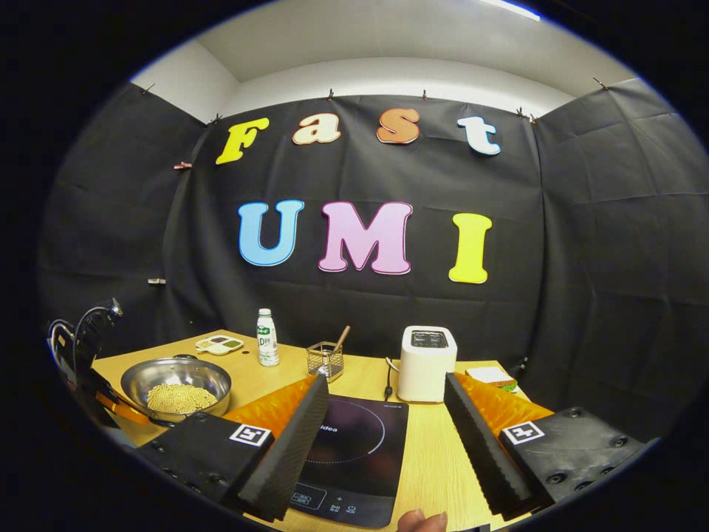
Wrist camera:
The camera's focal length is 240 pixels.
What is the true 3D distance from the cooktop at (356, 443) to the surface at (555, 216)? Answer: around 1.164 m
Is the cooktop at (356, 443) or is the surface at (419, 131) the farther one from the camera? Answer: the surface at (419, 131)
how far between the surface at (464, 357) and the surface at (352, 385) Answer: around 0.553 m
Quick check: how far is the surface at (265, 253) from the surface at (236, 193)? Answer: around 0.397 m
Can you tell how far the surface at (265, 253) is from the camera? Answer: around 0.989 m
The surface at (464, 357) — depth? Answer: around 0.858 m
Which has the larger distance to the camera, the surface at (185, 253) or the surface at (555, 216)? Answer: the surface at (185, 253)
